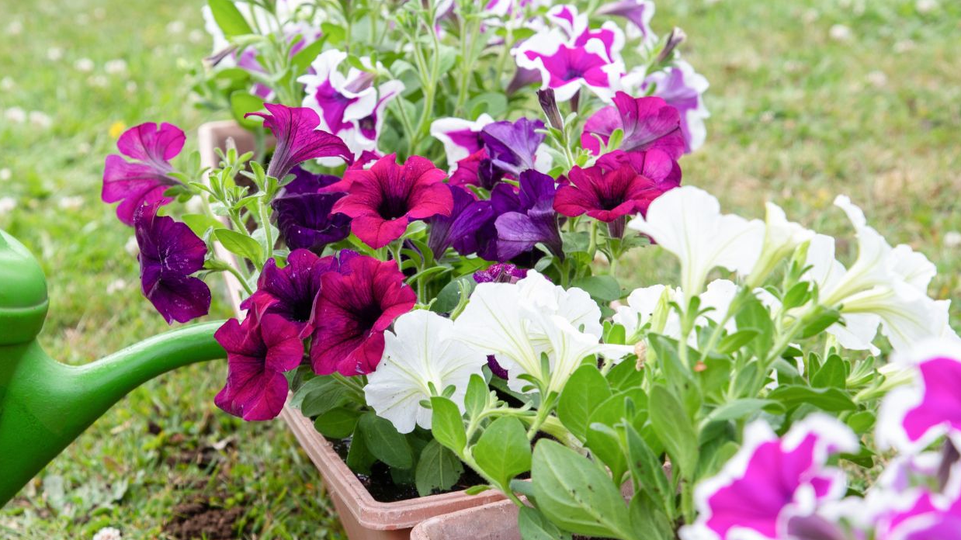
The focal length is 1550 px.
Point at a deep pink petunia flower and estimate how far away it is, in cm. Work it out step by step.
Location: (392, 197)
Edge pixels: (331, 211), (445, 183)
Size in the image = sqrt((445 - 331)^2 + (211 - 183)^2) = 117 px
Physical size: about 7.7 cm
Depth = focal length * physical size / size in the image = 1550 * 7.7 / 117 = 102.0 cm
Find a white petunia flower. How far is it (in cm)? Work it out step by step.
Location: (535, 330)
Edge pixels: (461, 314), (629, 351)
Size in the image = sqrt((629 - 461)^2 + (351 - 314)^2) = 172 px
Physical size: about 10.0 cm
Depth = focal length * physical size / size in the image = 1550 * 10.0 / 172 = 90.1 cm
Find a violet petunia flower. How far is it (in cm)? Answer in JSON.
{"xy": [759, 503], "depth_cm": 67.6}
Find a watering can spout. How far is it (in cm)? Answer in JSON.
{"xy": [71, 408], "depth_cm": 107.2}
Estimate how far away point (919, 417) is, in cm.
69.7
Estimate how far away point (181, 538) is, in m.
1.301
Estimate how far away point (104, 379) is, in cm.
107.9
